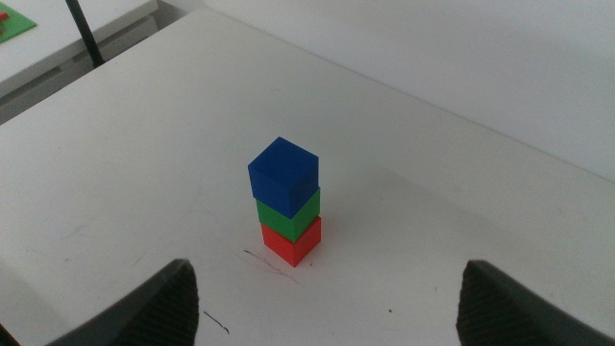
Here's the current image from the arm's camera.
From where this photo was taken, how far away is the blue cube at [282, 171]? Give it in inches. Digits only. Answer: 16.4
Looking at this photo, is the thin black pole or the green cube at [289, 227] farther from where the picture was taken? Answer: thin black pole
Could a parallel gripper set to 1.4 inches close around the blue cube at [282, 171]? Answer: No
